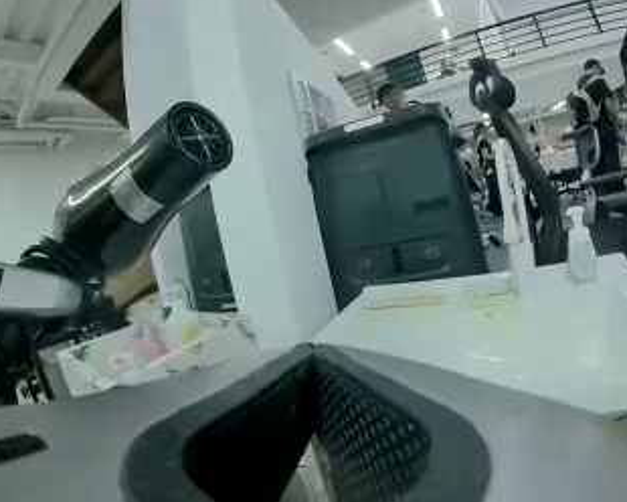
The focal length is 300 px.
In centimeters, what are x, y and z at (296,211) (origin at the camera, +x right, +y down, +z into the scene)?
(-5.4, -12.2, 94.0)

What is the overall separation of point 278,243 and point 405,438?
790 millimetres

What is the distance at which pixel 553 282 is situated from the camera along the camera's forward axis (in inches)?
25.09

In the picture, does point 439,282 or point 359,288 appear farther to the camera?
point 359,288

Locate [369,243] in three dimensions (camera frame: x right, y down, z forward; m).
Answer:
(0.194, -0.023, 1.057)

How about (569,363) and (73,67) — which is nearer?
(569,363)

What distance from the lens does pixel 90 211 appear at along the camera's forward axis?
18.1 cm

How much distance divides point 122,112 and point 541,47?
6.67 m

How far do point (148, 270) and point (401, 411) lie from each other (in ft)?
6.43

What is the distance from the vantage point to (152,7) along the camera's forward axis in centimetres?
132.6

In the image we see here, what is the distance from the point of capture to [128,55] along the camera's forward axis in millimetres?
1453

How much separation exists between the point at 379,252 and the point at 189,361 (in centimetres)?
68.1

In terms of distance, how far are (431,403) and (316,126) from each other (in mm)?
2666

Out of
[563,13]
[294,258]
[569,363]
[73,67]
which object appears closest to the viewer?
[569,363]

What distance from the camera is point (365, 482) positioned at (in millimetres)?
86

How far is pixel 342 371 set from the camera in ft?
0.31

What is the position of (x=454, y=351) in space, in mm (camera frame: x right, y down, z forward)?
(269, 200, 563)

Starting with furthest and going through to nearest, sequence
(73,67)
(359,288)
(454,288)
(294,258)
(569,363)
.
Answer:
(73,67), (359,288), (294,258), (454,288), (569,363)

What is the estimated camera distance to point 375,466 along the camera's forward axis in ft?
0.27

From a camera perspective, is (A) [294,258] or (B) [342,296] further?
(B) [342,296]

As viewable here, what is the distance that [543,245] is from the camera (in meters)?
0.82

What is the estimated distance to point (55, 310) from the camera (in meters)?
0.17

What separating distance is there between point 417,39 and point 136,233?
6.97 metres
